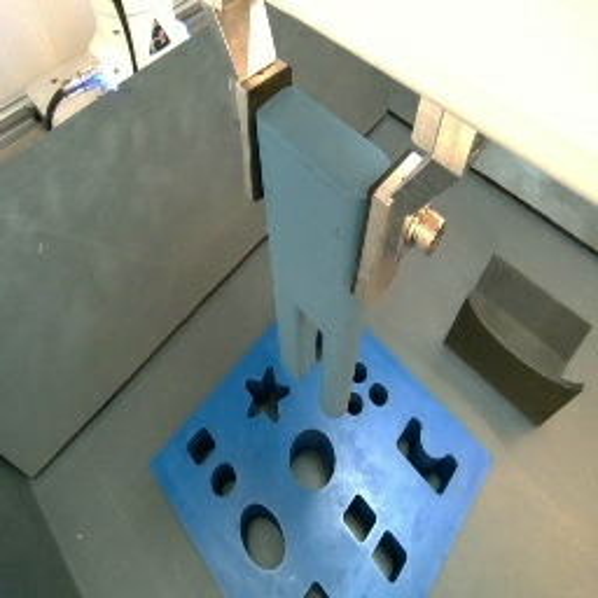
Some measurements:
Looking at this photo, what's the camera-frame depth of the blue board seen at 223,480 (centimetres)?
36.3 cm
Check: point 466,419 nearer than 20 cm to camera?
Nope
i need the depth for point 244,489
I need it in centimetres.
33.1 cm
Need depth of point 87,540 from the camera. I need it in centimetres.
35.9 cm
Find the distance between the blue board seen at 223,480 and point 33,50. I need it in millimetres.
744 mm
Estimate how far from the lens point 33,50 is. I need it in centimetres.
70.4 cm
